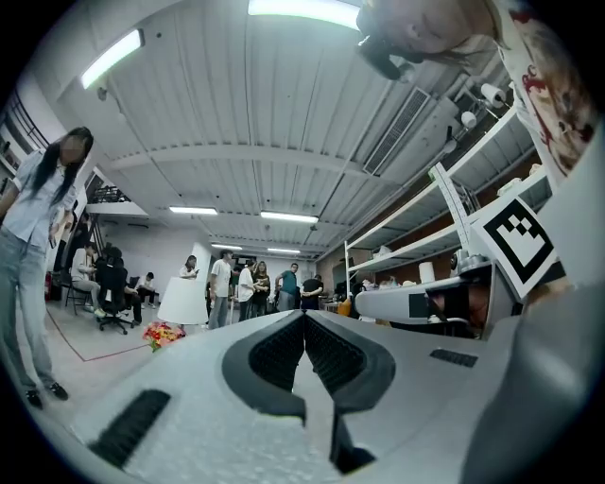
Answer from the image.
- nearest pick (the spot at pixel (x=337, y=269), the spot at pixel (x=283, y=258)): the spot at pixel (x=337, y=269)
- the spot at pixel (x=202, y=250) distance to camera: 17.0 ft
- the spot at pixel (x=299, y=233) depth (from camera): 16.6 ft
